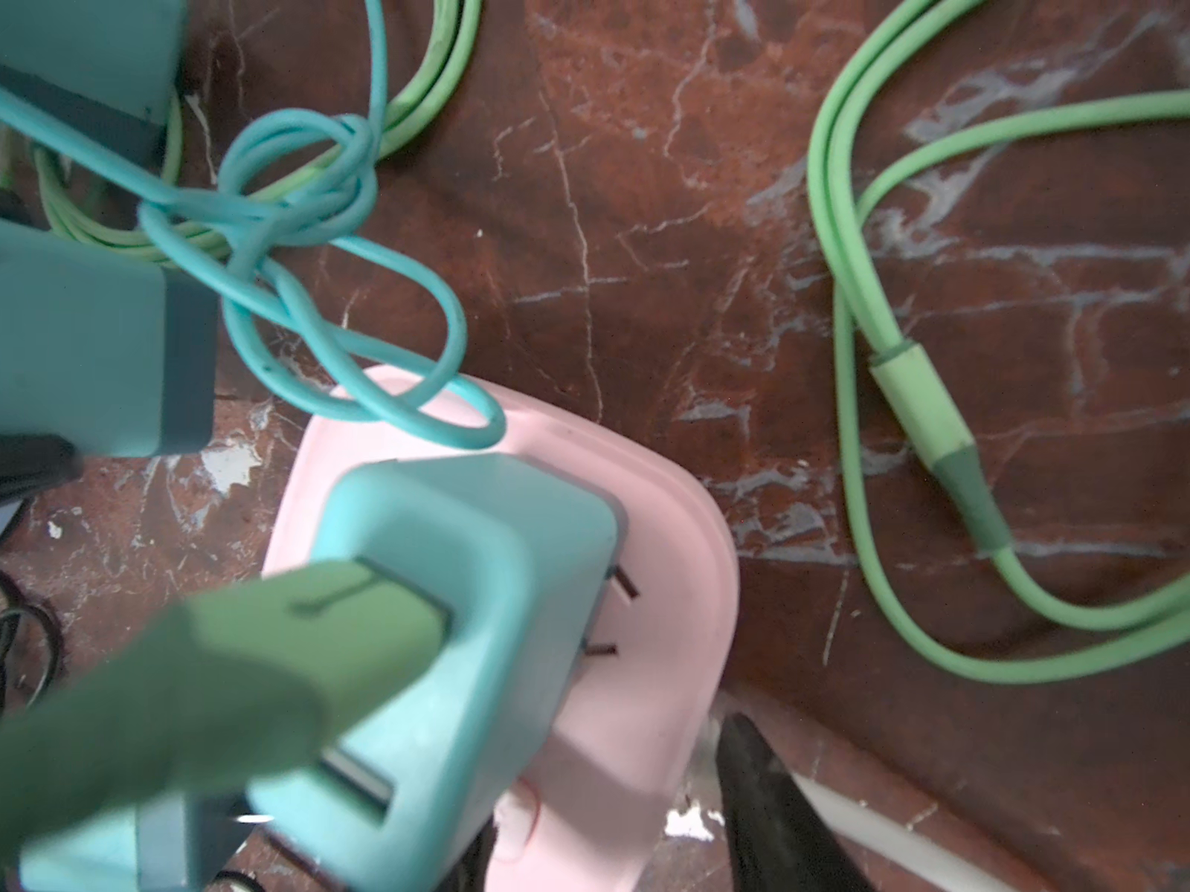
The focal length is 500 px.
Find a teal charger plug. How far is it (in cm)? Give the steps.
Location: (61, 339)
Endpoints: (47, 433), (66, 241)
Size in pixels = √((66 − 47)² + (433 − 241)²) = 193 px
True size ≈ 3.4 cm
Distance = focal length × true size ÷ size in pixels = 500 × 3.4 ÷ 193 = 8.8 cm
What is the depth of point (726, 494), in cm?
11.7
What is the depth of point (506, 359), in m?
0.129
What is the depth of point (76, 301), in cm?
9.7
